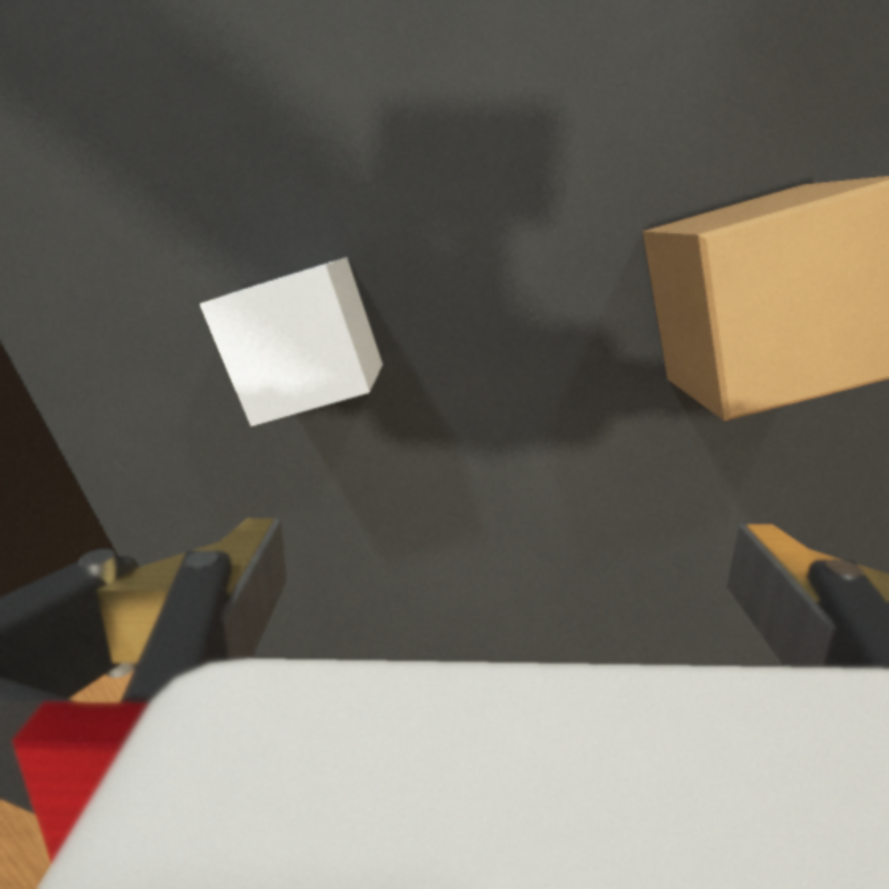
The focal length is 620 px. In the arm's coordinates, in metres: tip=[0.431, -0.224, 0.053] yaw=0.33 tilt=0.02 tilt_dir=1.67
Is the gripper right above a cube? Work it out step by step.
Cube: pixel (296, 342)
Where the gripper would land: (480, 392)
Error right in the picture ≈ -0.052 m
Error up in the picture ≈ 0.023 m
Picture right, in the arm's axes = (cos(yaw), sin(yaw)) = (cos(0.33), sin(0.33)) = (0.946, 0.324)
Picture up, in the arm's axes = (-sin(yaw), cos(yaw)) = (-0.324, 0.946)
Move = error right × picture right + error up × picture up = -0.052 × (0.946, 0.324) + 0.023 × (-0.324, 0.946) = (-0.057, 0.005) m
New position = tip + move = (0.431, -0.224) + (-0.057, 0.005) = (0.374, -0.219) m
Distance to move = √((-0.057)² + 0.005²) = 0.057 m
Lined up (within 0.02 m)? 0.057 ≥ 0.02, so no
